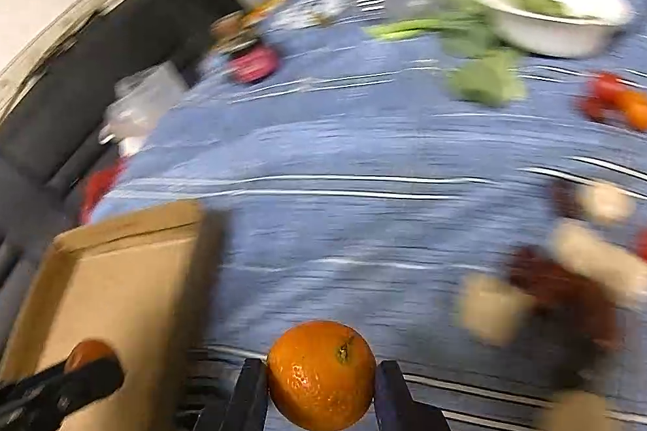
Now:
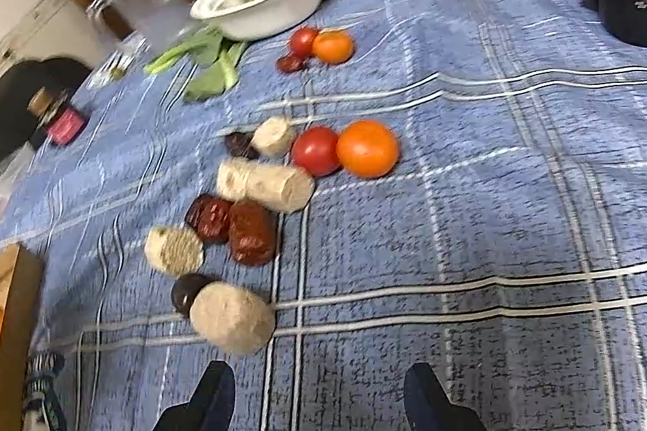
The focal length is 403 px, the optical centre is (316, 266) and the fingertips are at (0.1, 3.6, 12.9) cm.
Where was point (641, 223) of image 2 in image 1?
out of view
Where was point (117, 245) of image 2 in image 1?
[382, 260]
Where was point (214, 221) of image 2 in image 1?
[557, 293]
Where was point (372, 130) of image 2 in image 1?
out of view
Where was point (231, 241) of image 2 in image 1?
[573, 324]
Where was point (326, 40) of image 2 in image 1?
[640, 103]
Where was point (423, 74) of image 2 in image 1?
out of view
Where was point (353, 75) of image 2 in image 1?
out of view
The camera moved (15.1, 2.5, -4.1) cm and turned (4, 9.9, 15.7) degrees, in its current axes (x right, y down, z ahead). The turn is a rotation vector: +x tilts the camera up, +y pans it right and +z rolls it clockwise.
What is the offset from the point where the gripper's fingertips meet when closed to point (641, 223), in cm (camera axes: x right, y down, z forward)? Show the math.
Same point in image 1: out of view, so can't triangulate
Depth by eye ≈ 13.5 cm
Right of the camera ≈ 14.5 cm
Down from the camera ≈ -1.9 cm
Offset = (right, down, depth) - fingertips = (14.5, -1.9, 13.5) - (0.1, 3.6, 12.9) = (14.4, -5.5, 0.6) cm
Is that point where the fingertips would close? no
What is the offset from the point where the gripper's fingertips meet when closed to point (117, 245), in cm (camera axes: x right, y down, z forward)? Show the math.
Same point in image 1: (382, 260)
Lens distortion: too large to triangulate
Depth by eye ≈ 28.3 cm
Right of the camera ≈ -15.3 cm
Down from the camera ≈ -1.6 cm
Offset = (right, down, depth) - fingertips = (-15.3, -1.6, 28.3) - (0.1, 3.6, 12.9) = (-15.4, -5.2, 15.4) cm
Is that point where the fingertips would close? no
